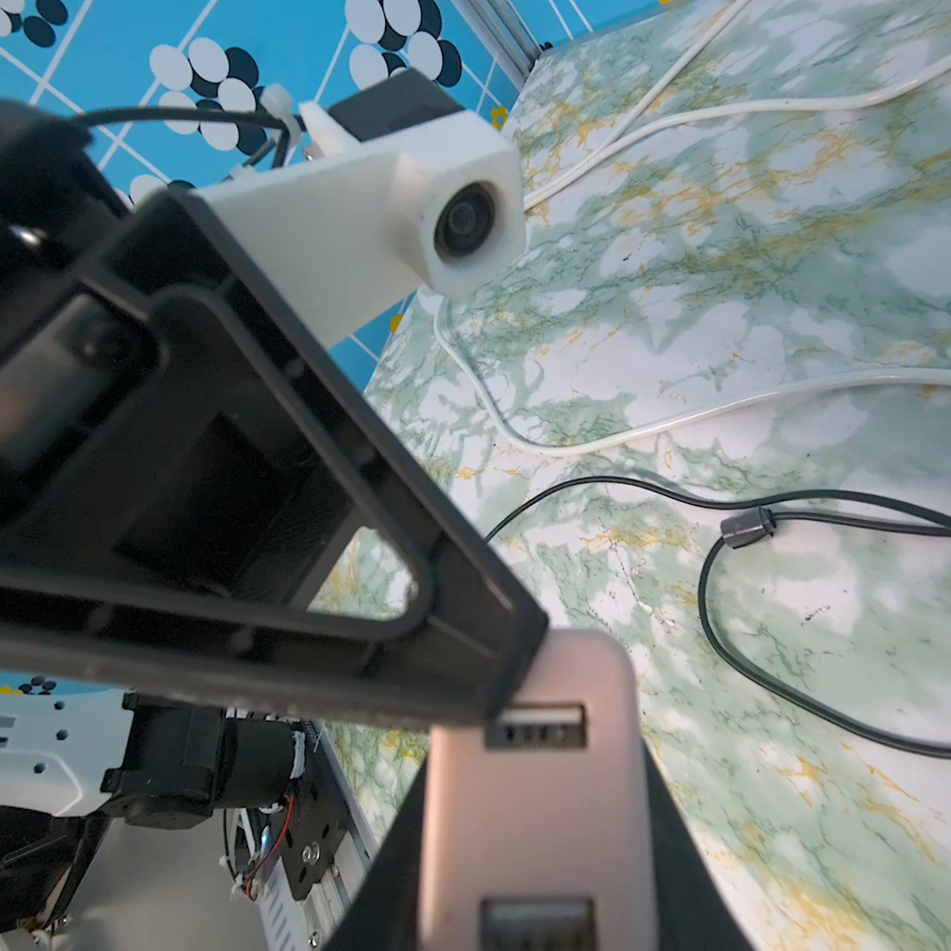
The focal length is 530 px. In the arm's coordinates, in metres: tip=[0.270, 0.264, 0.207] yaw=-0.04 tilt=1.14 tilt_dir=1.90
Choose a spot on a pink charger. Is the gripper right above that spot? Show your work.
Pink charger: at (536, 823)
Where the gripper would land: (515, 768)
Offset right in the image ≈ 0.025 m
Offset up in the image ≈ -0.008 m
Image right, in the arm's axes = (cos(yaw), sin(yaw)) = (cos(-0.04), sin(-0.04)) = (0.999, -0.040)
Image up, in the arm's axes = (-sin(yaw), cos(yaw)) = (0.040, 0.999)
Move = offset right * image right + offset up * image up = 0.025 * (0.999, -0.040) + (-0.008) * (0.040, 0.999) = (0.025, -0.009) m
Goal = tip + move = (0.270, 0.264) + (0.025, -0.009) = (0.295, 0.255) m
Distance to move = sqrt(0.025^2 + (-0.009)^2) = 0.027 m
Lined up (within 0.02 m)? 0.027 >= 0.02, so no
